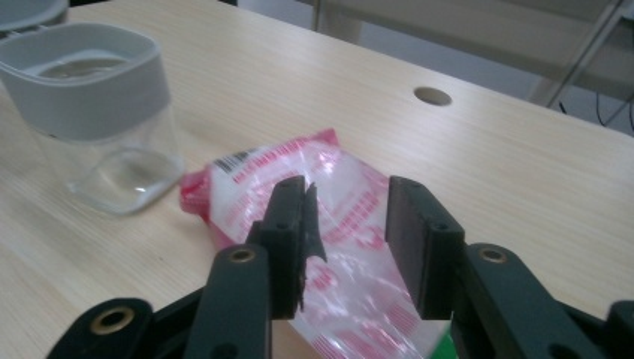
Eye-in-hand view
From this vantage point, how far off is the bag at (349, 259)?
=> Approx. 0.172 m
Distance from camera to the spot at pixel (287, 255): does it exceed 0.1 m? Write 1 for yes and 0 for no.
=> 0
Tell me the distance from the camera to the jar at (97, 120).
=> Approx. 0.179 m
